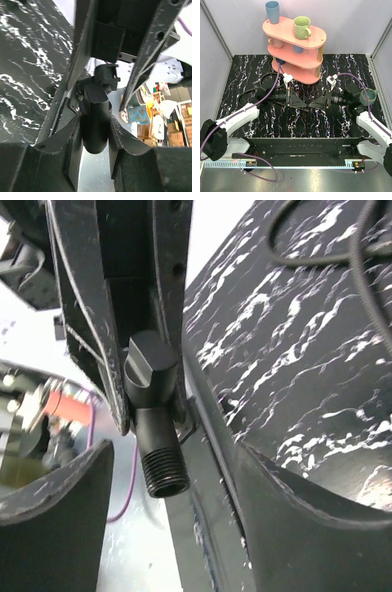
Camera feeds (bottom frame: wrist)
Operator: In order to align with the hex collar located at (146, 367), should the arm translate left or right?
Robot: Left.
